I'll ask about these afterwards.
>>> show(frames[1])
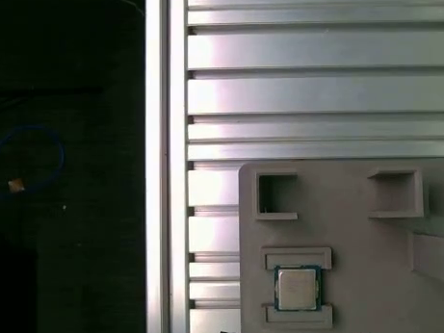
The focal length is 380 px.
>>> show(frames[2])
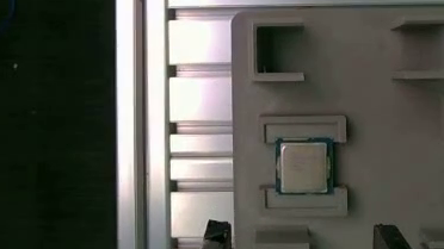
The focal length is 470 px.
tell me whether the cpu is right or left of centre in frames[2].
right
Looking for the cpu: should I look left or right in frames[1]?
right
